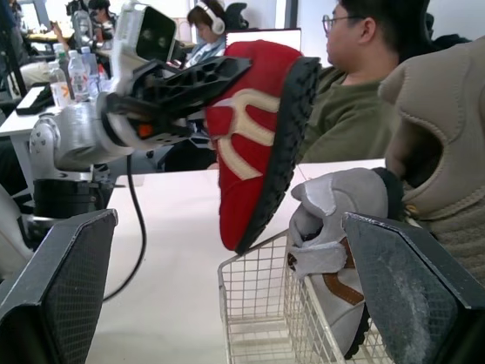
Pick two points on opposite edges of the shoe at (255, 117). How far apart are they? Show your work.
Physical size ≈ 12.5 cm
Edge pixels: (221, 237), (277, 44)
Size in pixels = √((277 - 221)² + (237 - 44)²) = 201 px
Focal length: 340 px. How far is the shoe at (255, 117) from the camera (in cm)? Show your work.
Depth = focal length · physical size / size in pixels = 340 · 12.5 / 201 = 21.1 cm
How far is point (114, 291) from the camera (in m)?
0.411
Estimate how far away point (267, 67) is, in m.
0.194
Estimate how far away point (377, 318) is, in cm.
8.4
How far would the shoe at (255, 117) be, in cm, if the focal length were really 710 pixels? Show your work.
Depth = focal length · physical size / size in pixels = 710 · 12.5 / 201 = 44.2 cm
